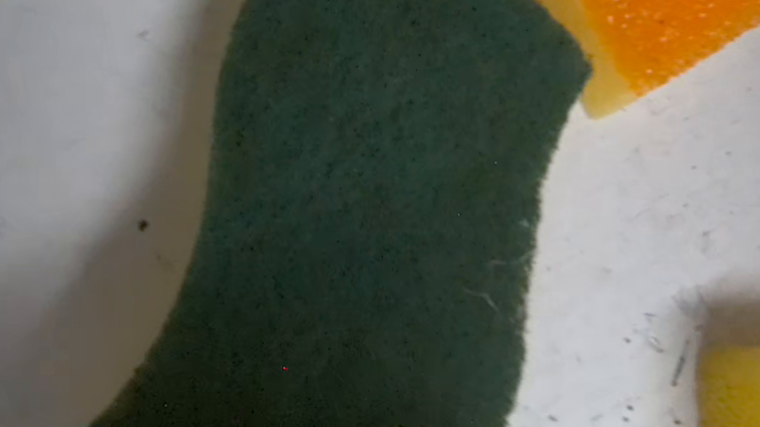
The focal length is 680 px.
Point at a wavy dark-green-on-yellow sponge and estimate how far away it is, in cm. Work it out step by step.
Pixel: (354, 257)
Edge pixels: (207, 192), (526, 318)
Size in pixels = sqrt((526 - 207)^2 + (318 - 192)^2) = 343 px
Physical size: about 6.5 cm
Distance = focal length * physical size / size in pixels = 680 * 6.5 / 343 = 12.9 cm
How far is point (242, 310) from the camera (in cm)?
11.5
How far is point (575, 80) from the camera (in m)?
0.14
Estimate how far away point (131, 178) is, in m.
0.14
